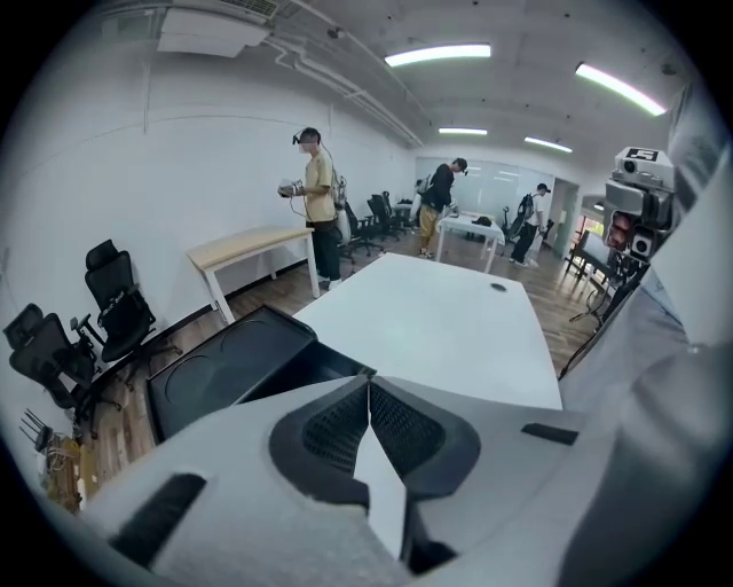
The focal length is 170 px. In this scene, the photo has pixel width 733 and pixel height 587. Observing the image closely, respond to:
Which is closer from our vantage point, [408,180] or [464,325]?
[464,325]

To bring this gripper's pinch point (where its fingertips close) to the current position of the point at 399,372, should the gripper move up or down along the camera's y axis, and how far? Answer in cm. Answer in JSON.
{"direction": "down", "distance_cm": 8.3}

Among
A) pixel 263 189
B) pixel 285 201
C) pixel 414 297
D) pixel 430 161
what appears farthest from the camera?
pixel 430 161

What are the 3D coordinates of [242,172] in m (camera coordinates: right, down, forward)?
(-1.399, -1.353, 1.481)

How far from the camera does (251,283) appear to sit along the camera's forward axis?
2.030 meters

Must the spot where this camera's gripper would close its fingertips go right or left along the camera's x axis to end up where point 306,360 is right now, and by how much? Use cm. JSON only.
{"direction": "left", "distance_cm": 9.1}

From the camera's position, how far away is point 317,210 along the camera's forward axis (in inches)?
60.84

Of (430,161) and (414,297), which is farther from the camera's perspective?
(430,161)

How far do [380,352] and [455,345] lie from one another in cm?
15.3

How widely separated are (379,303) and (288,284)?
6.548 feet

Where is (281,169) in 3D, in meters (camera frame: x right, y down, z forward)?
(-1.108, -1.610, 1.858)

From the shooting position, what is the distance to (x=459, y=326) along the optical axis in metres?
0.369

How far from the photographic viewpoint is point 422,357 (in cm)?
30.1

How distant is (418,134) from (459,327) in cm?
656.4

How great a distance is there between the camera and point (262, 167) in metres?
1.659

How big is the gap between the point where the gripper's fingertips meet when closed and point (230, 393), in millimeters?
167

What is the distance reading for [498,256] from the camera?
333.2 centimetres

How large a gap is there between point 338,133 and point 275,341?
355.4 cm

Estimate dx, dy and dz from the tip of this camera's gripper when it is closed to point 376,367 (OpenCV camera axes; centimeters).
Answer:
(1.0, 7.7, 17.3)

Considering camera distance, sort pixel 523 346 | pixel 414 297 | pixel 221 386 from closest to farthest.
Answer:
pixel 221 386
pixel 523 346
pixel 414 297

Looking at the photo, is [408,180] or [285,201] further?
[408,180]

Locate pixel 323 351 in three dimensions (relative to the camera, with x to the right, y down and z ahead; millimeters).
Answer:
(-59, 83, 231)

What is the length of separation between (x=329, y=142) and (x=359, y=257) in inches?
80.21

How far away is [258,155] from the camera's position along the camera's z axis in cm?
153.9

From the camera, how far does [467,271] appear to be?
2.064 feet

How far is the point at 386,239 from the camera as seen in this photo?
403.0 centimetres

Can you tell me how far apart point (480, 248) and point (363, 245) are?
293.7 centimetres
